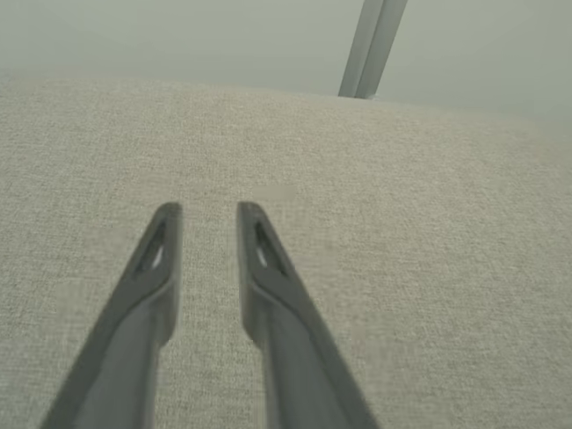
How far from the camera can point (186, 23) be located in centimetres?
61.6

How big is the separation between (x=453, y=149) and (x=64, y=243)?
1.005ft

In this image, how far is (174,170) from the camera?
0.901 ft

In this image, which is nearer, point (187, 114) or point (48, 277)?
point (48, 277)

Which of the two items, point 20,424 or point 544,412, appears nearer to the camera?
point 20,424

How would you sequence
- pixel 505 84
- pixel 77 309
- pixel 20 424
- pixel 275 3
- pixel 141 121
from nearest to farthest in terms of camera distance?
pixel 20 424
pixel 77 309
pixel 141 121
pixel 275 3
pixel 505 84

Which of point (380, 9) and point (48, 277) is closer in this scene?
point (48, 277)

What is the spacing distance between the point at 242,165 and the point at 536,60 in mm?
654

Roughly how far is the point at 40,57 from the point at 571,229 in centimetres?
68.5

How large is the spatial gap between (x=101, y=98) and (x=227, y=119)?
0.110m

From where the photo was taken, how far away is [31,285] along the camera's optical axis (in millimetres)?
185

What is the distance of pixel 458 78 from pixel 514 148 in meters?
0.400

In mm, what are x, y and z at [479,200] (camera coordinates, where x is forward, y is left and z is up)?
(317, -127, 10)

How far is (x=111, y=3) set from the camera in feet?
1.883

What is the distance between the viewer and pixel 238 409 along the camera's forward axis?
17.3 cm

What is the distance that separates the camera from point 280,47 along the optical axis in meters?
0.670

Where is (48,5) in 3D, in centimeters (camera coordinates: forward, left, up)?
(55.7, 34.2, 30.8)

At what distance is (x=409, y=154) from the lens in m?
0.352

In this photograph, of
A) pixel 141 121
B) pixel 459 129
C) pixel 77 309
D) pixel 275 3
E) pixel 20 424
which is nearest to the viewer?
pixel 20 424

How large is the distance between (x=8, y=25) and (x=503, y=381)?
2.348 ft

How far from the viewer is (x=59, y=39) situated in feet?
1.944

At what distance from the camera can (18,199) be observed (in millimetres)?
223

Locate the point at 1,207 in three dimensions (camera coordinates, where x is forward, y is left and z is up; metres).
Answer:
(0.215, 0.159, 0.003)
